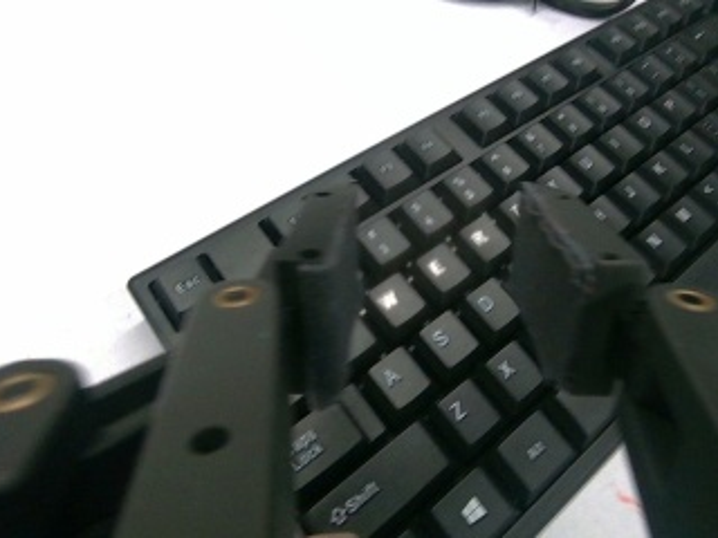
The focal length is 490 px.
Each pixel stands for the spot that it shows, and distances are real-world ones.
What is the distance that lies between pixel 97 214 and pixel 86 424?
0.135 metres

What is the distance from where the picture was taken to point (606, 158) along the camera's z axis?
18.0 centimetres

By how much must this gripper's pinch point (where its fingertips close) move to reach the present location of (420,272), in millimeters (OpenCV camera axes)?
(5, 6, 45)

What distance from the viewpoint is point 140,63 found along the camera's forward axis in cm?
22.0

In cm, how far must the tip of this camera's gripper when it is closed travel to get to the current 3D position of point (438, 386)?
5.1

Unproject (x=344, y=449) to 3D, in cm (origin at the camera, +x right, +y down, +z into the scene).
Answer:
(-0.3, 4.7, 12.8)

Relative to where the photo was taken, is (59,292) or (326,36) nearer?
(59,292)

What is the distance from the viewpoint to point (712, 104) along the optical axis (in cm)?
19.6

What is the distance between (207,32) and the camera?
9.12 inches

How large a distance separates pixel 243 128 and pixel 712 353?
0.184 metres

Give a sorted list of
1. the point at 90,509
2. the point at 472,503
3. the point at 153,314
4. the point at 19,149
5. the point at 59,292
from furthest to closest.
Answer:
the point at 19,149 → the point at 59,292 → the point at 153,314 → the point at 472,503 → the point at 90,509

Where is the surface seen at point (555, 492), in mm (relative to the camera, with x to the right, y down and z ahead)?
(53, 61, 127)

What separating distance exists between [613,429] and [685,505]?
8.7 cm

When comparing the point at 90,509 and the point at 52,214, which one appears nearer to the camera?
the point at 90,509

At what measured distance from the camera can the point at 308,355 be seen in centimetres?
8.5

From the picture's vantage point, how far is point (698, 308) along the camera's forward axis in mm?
69

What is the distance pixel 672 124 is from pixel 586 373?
0.160 metres

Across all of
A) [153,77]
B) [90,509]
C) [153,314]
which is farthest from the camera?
[153,77]

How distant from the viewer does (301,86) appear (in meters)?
0.217

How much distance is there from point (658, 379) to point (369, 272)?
9.9cm

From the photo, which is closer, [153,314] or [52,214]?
[153,314]

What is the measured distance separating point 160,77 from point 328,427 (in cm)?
16.9

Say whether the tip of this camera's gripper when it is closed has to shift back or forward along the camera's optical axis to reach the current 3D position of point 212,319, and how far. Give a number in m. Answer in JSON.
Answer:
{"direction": "back", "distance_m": 0.031}

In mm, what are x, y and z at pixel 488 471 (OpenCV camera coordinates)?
(35, 55, 128)

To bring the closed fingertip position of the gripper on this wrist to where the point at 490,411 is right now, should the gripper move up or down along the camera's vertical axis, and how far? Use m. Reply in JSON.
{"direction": "down", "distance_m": 0.044}

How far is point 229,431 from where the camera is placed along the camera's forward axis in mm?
56

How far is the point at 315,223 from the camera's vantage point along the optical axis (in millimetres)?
95
